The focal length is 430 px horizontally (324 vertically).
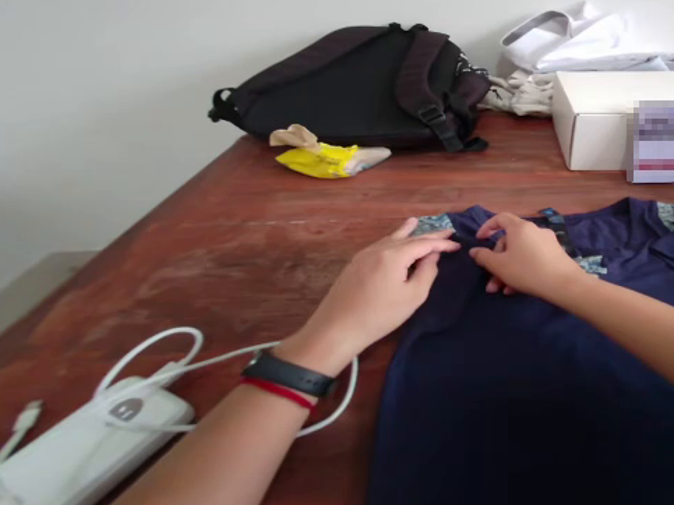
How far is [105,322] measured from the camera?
56.6 cm

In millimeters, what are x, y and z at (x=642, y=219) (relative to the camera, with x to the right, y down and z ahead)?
(338, -31, 432)

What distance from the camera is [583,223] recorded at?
467 mm

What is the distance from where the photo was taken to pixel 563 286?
328mm

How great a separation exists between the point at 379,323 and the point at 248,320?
16.6 cm

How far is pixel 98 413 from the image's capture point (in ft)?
1.431

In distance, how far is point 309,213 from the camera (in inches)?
24.64

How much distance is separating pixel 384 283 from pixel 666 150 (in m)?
0.407

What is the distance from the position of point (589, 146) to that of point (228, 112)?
1.884ft

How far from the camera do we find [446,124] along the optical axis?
58.8cm

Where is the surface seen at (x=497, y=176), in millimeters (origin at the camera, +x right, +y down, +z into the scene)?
(209, -128, 582)

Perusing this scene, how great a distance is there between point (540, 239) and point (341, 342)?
0.187 metres

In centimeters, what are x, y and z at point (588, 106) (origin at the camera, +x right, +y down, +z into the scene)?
(30.5, -23.7, 46.6)

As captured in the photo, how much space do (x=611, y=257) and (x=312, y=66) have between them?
0.651 meters

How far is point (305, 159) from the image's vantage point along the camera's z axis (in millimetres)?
683

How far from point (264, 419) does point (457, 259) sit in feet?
0.703

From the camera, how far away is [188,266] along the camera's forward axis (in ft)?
1.955

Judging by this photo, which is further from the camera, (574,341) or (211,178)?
(211,178)

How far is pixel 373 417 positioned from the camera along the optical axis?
388mm
